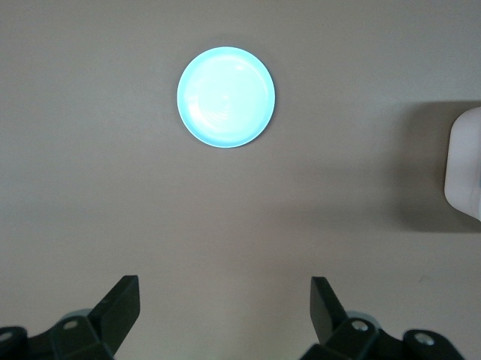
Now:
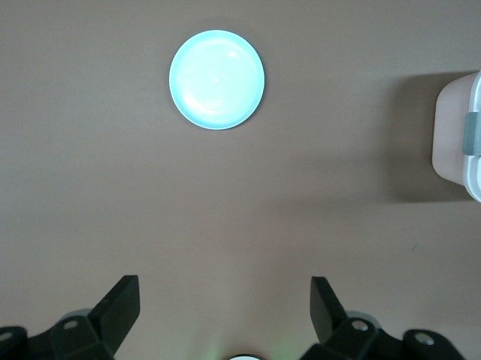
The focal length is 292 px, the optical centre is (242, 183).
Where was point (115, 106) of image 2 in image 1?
[120, 119]
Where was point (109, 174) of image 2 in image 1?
[110, 187]
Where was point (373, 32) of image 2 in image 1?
[388, 56]
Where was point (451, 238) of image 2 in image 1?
[461, 271]
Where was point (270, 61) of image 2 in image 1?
[282, 81]
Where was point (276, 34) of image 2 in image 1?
[288, 53]
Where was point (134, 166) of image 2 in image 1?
[136, 180]
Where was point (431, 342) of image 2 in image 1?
on the gripper
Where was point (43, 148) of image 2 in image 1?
[45, 157]
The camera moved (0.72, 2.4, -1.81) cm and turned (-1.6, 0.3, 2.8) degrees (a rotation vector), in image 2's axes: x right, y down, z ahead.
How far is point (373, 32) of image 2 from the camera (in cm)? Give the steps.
Match in image 1: (388, 56)
Lens distortion: small
Without the rotation = (388, 56) rotated by (1.6, -0.3, -2.8) degrees = (381, 39)
Parallax in x = 381 - 373 = 8 px, too small to triangulate
Estimated depth ≈ 55.1 cm
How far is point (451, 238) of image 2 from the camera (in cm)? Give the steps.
Match in image 1: (461, 271)
Lens distortion: small
Without the rotation = (461, 271) rotated by (1.6, -0.3, -2.8) degrees = (461, 251)
Parallax in y = 251 - 238 = 13 px
Pixels from centre = 251 - 183 = 68 px
Depth = (focal length × move down - pixels from centre × move ahead) / parallax = (292 × 2.4 - 68 × (-1.81)) / 13 = (700.8 - (-123.08)) / 13 = 823.88 / 13 = 63.4 cm
